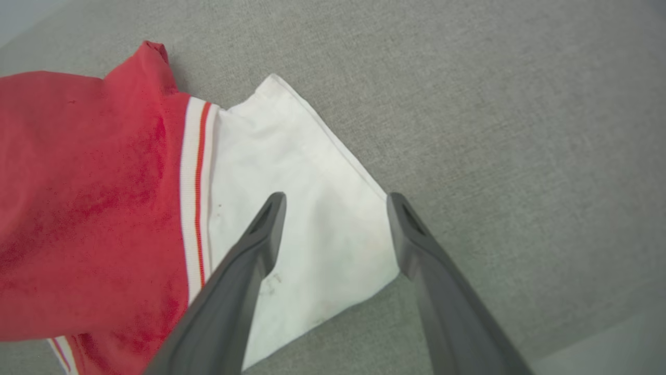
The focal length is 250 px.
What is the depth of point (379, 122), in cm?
14.9
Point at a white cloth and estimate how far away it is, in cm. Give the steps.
Pixel: (278, 151)
Edge pixels: (218, 113), (334, 315)
Span in pixels = sqrt((334 - 218)^2 + (315 - 113)^2) = 233 px
Actual span: about 13.9 cm
Depth = focal length * actual span / span in pixels = 250 * 13.9 / 233 = 14.9 cm
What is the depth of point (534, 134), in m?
0.134
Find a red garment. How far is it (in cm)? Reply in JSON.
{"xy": [105, 152], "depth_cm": 15.1}
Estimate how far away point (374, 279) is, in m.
0.132
